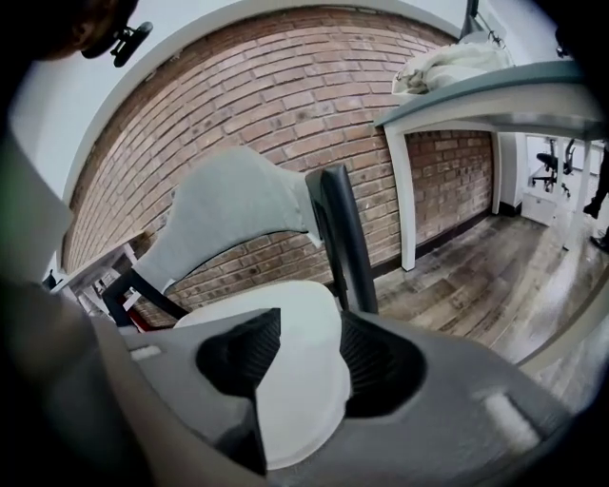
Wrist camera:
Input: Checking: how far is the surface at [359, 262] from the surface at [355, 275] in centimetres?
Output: 1.1
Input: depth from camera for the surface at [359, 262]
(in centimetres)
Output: 10.2
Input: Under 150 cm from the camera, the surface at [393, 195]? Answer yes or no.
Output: Yes
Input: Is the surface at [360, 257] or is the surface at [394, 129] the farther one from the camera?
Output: surface at [394, 129]
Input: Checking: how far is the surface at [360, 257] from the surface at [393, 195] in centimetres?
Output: 64.8
